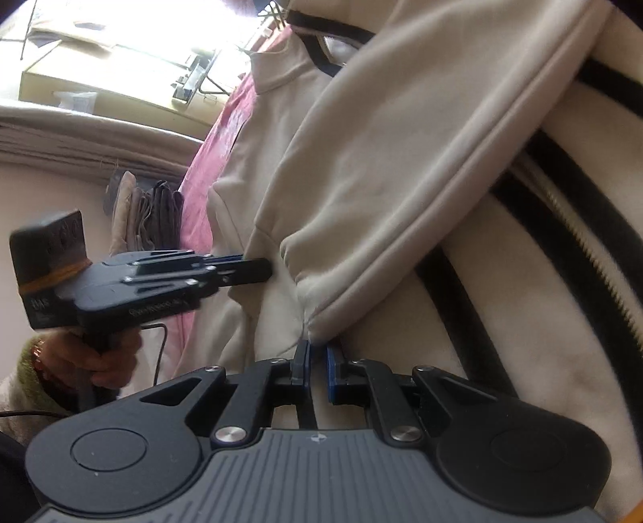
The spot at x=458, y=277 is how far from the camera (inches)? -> The depth is 4.5 inches.
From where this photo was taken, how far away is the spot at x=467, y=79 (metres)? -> Close to 0.100 metres.
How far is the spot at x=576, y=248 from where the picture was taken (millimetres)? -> It's about 74 millimetres away.
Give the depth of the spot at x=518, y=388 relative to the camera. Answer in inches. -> Its depth is about 3.3 inches.
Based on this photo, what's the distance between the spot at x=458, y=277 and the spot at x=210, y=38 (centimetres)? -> They're about 298.0 centimetres apart.
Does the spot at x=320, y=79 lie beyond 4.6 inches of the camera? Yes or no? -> Yes.
